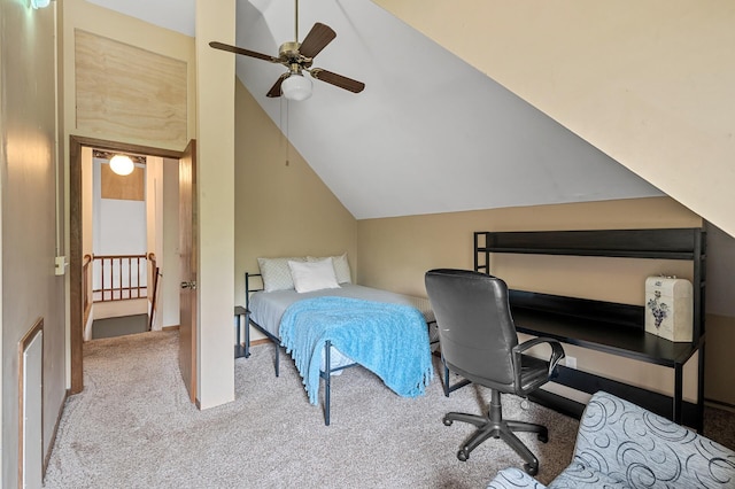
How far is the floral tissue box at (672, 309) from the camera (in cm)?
193.3
